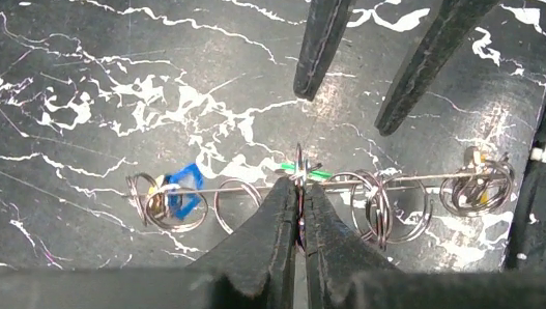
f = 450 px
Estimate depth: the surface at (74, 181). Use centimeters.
34

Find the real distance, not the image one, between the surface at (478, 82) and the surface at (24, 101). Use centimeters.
34

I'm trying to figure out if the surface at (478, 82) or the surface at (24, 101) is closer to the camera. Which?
surface at (478, 82)

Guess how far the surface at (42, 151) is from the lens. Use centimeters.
35

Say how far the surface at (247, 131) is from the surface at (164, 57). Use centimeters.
9

